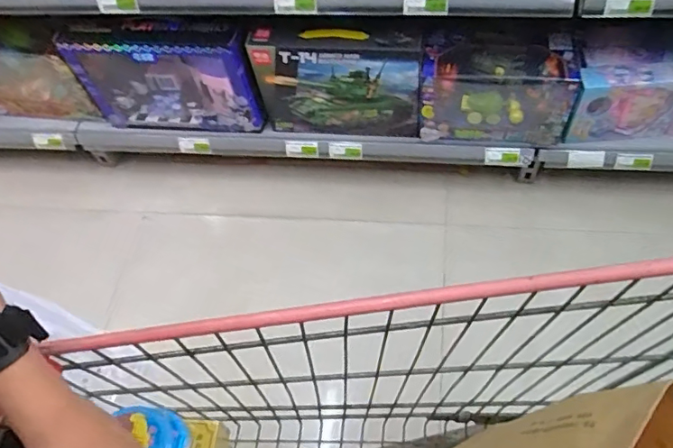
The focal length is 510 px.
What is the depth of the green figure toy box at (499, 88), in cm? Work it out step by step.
Edges: (420, 86), (580, 86)
Real size ~ 35.7 cm
Apparent size = 580 - 420 = 160 px
Distance from the camera = focal length * real size / apparent size = 510 * 35.7 / 160 = 113.8 cm
